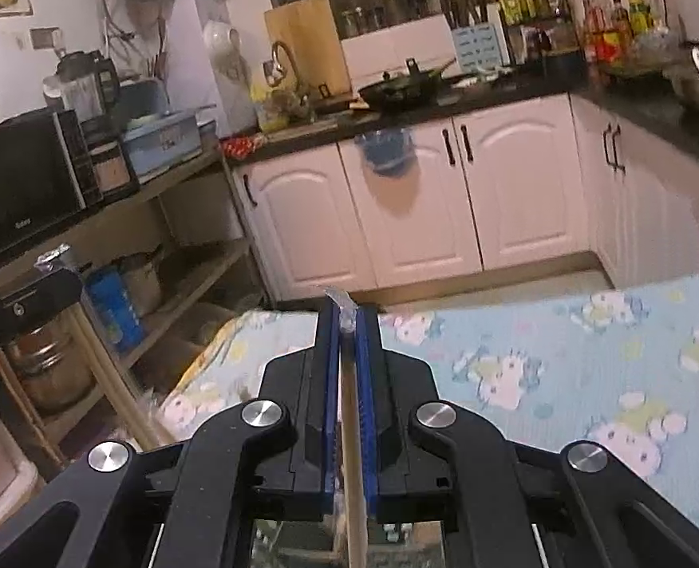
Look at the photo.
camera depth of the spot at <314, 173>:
172 centimeters
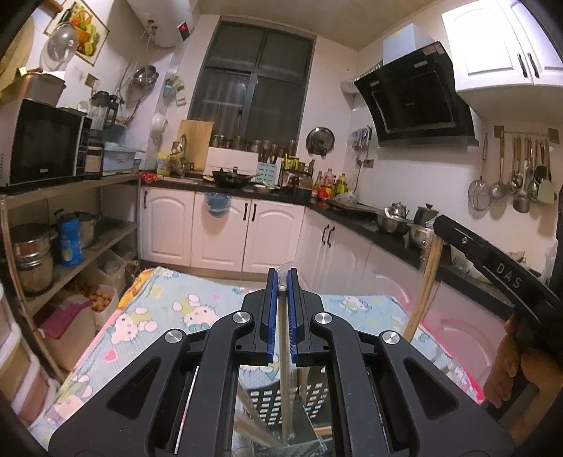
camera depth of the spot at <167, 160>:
168 centimeters
